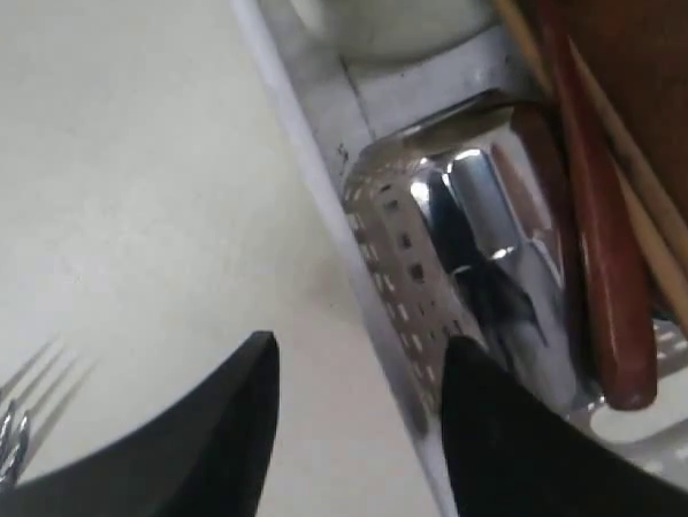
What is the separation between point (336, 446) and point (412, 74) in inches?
5.42

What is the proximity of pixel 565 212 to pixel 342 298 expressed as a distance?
95mm

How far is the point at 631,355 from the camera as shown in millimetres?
123

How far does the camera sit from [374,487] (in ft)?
0.715

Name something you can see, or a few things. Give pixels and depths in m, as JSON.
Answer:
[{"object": "chopsticks", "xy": [659, 238], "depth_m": 0.126}, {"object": "small steel cup", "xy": [475, 244], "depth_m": 0.133}, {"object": "dark red-brown spoon", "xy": [596, 291], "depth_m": 0.126}]

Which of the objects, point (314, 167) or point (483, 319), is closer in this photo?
point (483, 319)

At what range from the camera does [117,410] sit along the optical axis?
20.6 cm

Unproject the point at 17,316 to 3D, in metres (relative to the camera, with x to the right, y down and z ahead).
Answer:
(-0.112, 0.020, 0.199)

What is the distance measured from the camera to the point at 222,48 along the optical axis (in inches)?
7.51

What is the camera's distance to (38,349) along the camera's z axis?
7.92 inches

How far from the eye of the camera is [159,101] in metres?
0.192

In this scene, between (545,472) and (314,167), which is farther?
(314,167)

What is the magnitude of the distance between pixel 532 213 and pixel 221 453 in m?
0.088

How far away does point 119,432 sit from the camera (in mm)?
208

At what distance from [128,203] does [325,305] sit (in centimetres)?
7.7

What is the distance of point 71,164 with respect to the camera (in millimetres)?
193

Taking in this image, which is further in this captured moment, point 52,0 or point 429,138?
point 52,0

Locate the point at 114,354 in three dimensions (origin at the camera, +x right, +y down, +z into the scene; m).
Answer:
(-0.081, 0.033, 0.203)
